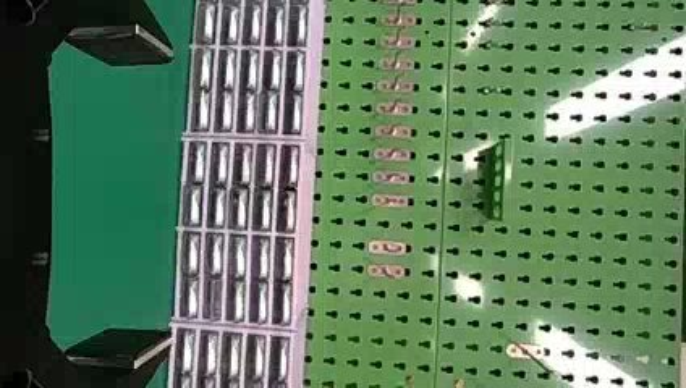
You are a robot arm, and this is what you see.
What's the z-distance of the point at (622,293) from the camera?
~28.0 inches
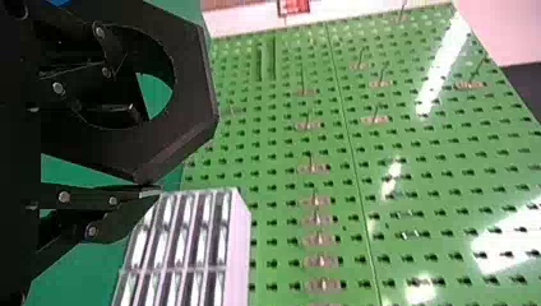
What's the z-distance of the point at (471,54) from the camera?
~35.9 inches
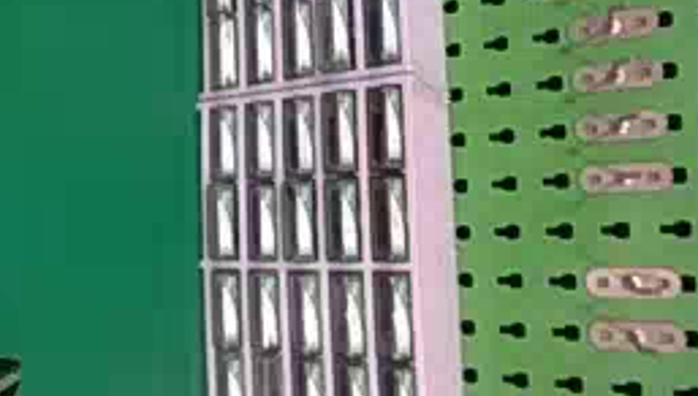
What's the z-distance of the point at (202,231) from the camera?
~22.9 inches
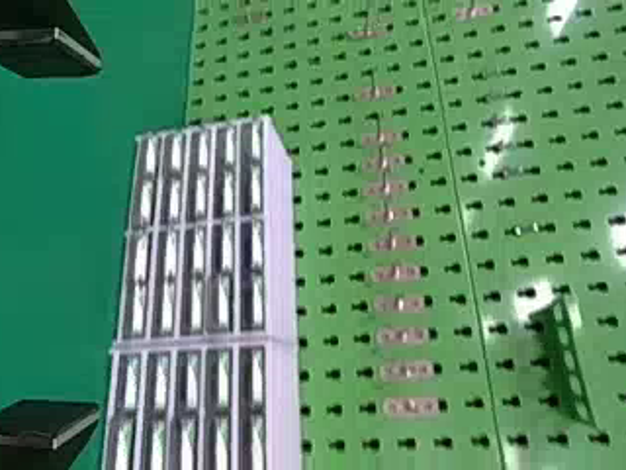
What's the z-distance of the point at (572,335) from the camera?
~21.0 inches
